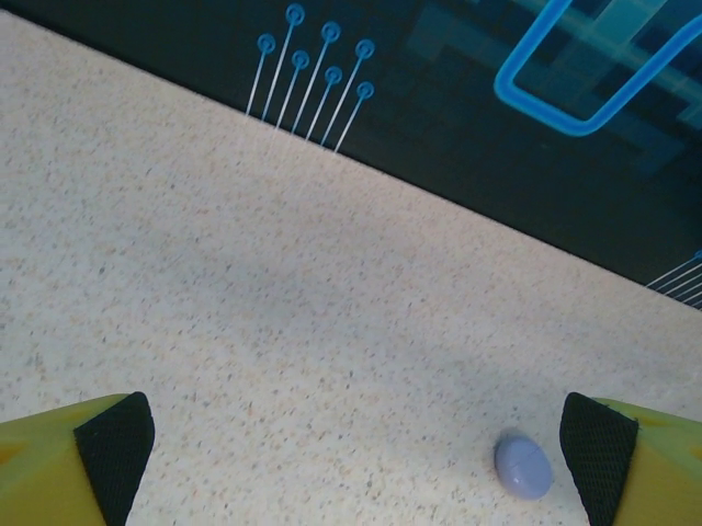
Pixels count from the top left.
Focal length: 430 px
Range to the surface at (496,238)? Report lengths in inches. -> 21.5 inches or so.
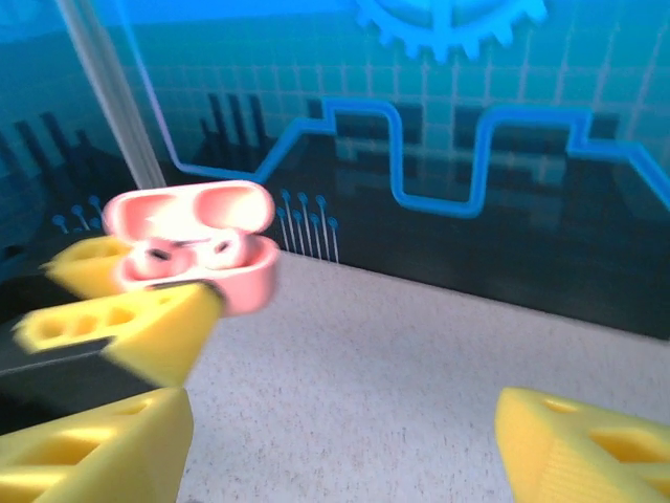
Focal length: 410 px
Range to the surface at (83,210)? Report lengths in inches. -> 30.5 inches or so.
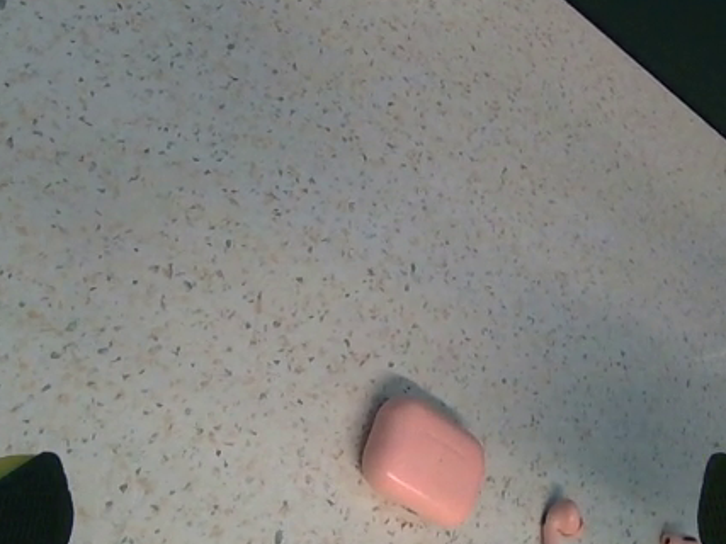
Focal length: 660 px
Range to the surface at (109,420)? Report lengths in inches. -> 9.4 inches or so.
